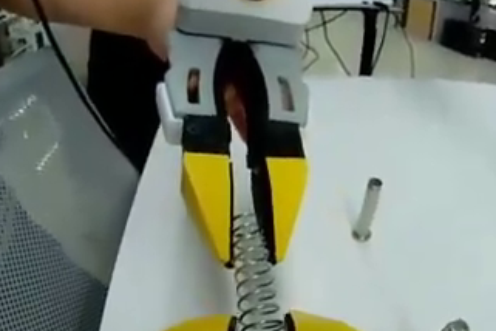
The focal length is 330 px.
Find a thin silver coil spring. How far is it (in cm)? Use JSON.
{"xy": [258, 313], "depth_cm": 12.0}
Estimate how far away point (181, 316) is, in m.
0.207
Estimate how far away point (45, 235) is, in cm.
21.5
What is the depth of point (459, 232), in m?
0.257
